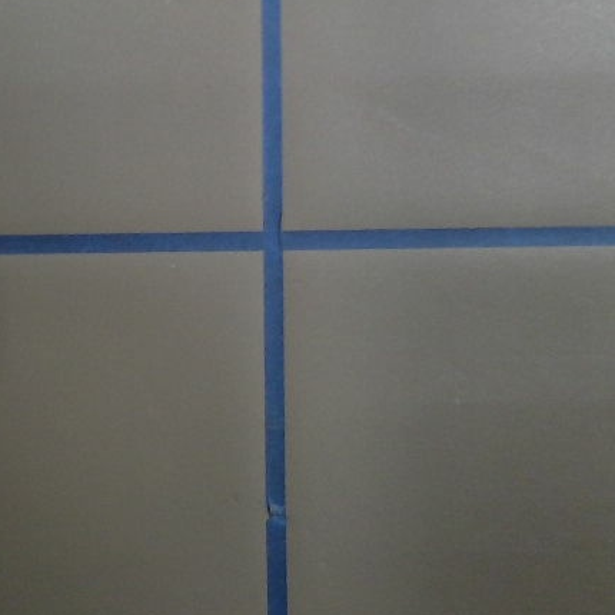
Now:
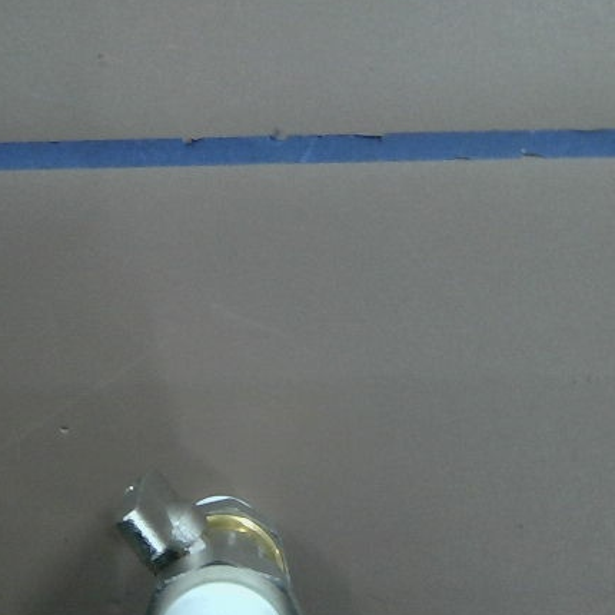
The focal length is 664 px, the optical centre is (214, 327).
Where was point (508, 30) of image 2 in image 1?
out of view
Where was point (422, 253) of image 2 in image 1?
out of view
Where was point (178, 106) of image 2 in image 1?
out of view
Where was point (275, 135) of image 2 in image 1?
out of view
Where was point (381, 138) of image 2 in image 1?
out of view
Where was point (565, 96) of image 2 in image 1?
out of view
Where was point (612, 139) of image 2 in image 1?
out of view
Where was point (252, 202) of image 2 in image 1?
out of view
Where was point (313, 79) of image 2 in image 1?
out of view
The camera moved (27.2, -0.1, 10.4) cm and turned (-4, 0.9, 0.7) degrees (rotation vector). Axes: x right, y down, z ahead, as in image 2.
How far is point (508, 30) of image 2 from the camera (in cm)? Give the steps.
Same point in image 1: out of view, so can't triangulate
Depth ≈ 23.1 cm
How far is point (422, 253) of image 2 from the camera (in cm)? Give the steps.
Same point in image 1: out of view, so can't triangulate
Depth ≈ 23.4 cm
